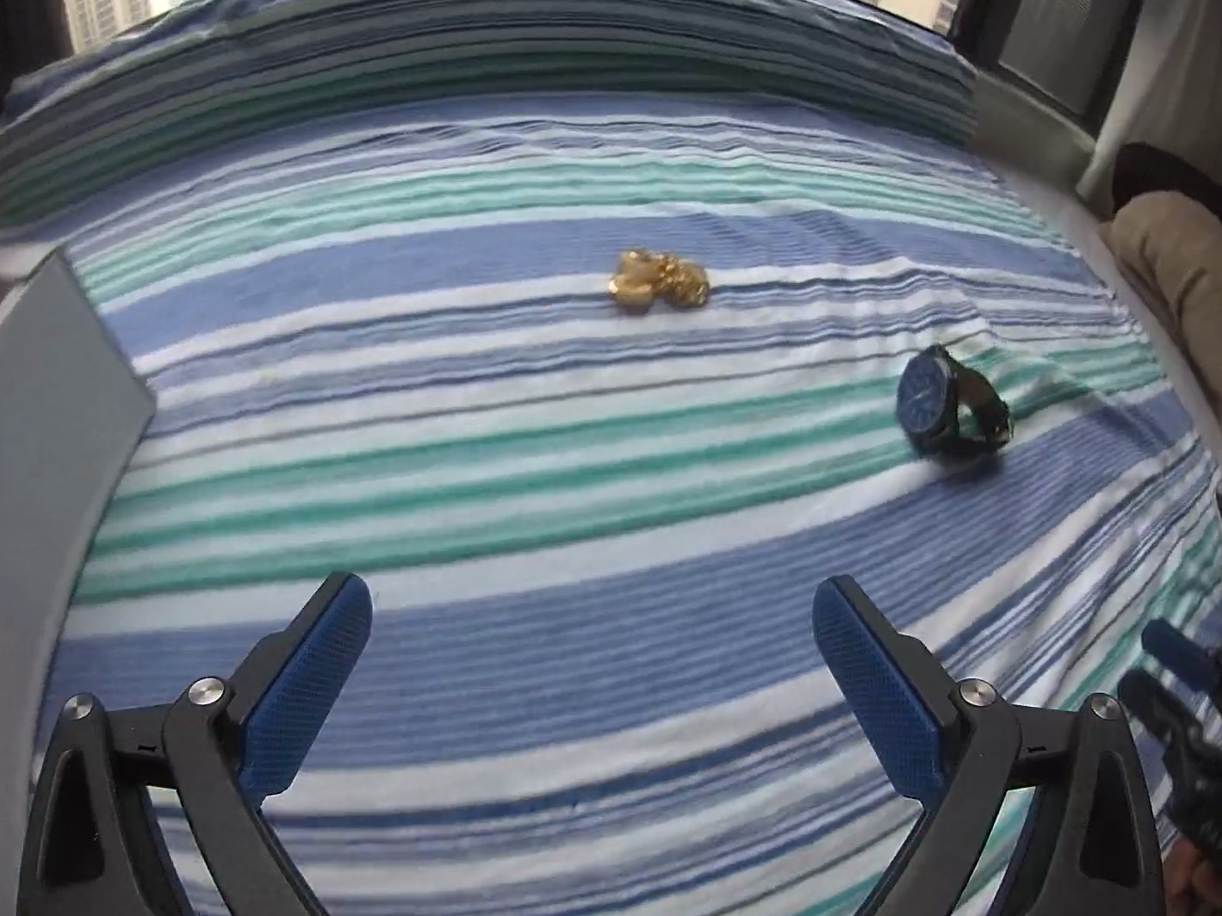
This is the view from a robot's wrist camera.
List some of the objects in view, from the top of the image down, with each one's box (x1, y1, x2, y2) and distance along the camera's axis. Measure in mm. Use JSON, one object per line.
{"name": "gold jewelry", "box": [609, 249, 710, 313], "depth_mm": 250}
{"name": "black wristwatch", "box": [896, 344, 1014, 455], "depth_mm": 207}

